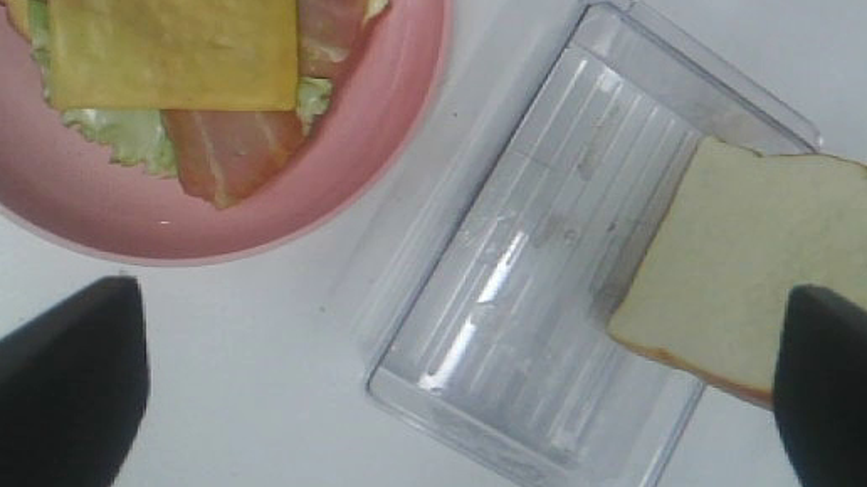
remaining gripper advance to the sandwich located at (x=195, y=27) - 0.210 m.
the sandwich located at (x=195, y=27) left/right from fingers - 0.099 m left.
